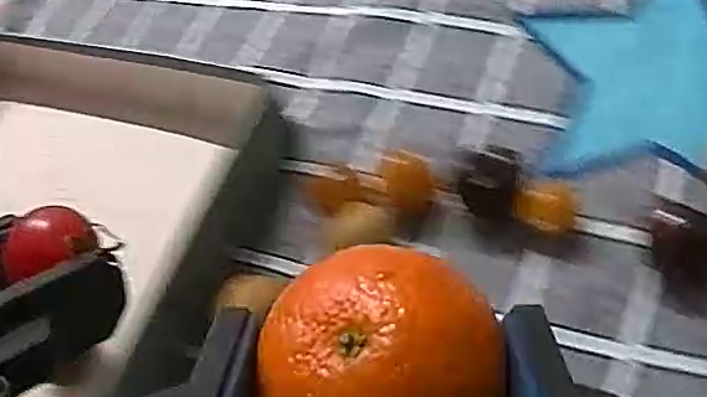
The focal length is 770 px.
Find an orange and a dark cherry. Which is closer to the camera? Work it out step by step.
Orange: pixel (378, 352), depth ~ 10.0 cm
Dark cherry: pixel (488, 173), depth ~ 26.2 cm
Depths: 10.0 < 26.2
Closer: orange
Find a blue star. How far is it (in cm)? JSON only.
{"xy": [667, 83], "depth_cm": 29.0}
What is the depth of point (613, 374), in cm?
23.0
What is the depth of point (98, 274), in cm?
14.3
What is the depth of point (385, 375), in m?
0.099
